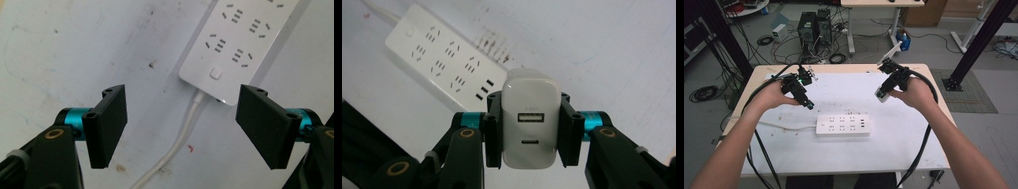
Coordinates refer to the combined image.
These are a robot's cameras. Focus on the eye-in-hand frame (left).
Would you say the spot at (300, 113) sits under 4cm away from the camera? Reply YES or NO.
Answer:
NO
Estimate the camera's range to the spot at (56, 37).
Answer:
About 0.258m from the camera.
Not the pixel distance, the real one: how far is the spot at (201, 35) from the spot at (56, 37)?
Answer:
I get 0.216m.
